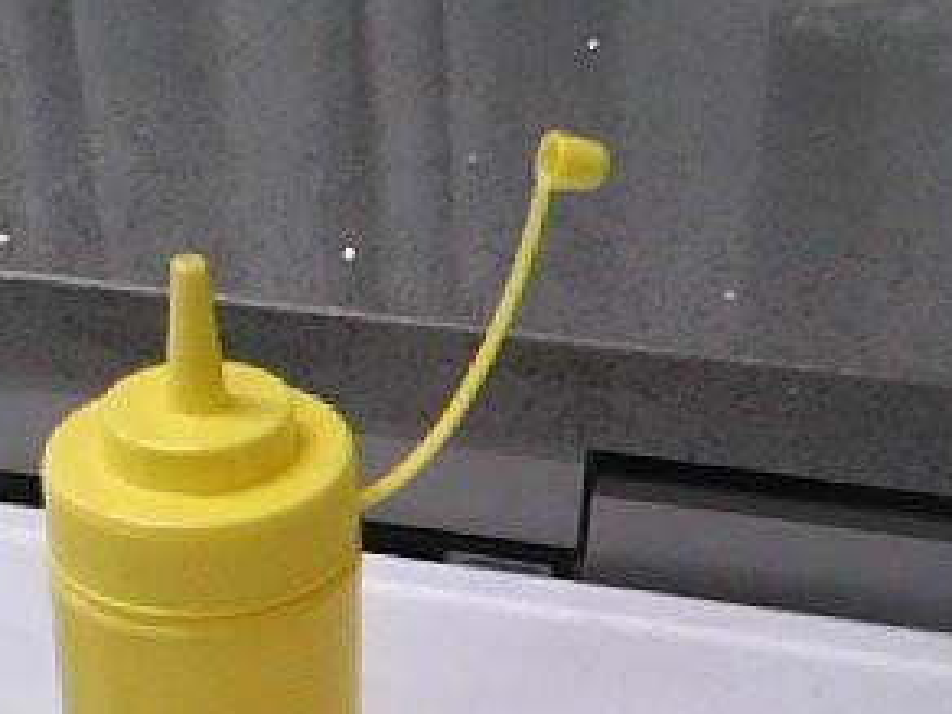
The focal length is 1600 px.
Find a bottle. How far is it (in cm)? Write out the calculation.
Pixel: (203, 490)
Endpoints: (45, 483), (357, 615)
Apparent span = √((357 − 45)² + (615 − 483)²) = 339 px
True span ≈ 6.7 cm
Distance = focal length × true span / apparent span = 1600 × 6.7 / 339 = 31.6 cm
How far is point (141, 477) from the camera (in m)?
0.298
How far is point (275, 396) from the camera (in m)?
0.314
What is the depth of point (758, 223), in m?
0.616
